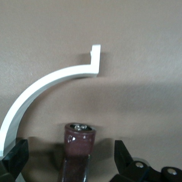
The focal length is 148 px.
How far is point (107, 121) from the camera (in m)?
0.15
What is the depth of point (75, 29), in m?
0.15
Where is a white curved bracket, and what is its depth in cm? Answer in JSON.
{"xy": [39, 89], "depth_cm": 12.9}
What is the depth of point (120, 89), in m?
0.15
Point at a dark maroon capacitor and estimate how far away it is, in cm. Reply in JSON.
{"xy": [78, 141], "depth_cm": 12.7}
